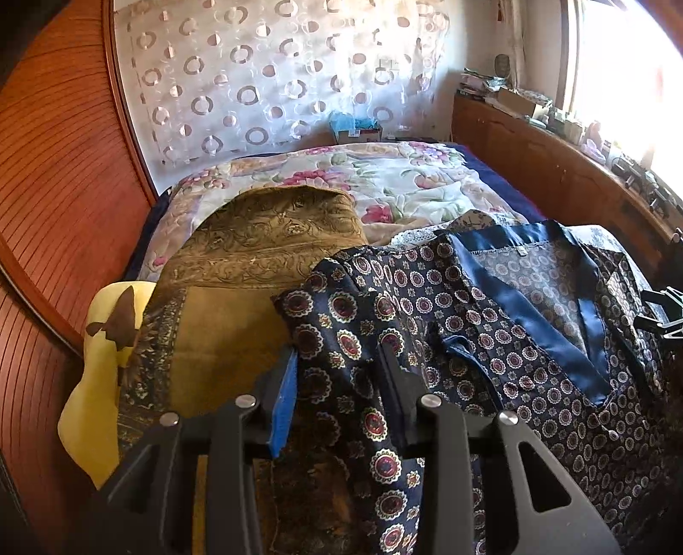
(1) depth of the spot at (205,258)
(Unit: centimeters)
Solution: Around 17.4cm.
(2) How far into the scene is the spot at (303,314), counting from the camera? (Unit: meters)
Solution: Roughly 0.117m.
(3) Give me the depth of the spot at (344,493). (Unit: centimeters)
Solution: Roughly 8.0cm from the viewpoint.
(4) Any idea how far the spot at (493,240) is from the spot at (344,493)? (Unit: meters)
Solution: About 0.284m apart.
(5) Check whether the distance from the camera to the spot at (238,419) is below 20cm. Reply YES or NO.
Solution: YES
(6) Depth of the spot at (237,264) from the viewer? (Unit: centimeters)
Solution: Roughly 16.8cm from the viewpoint.
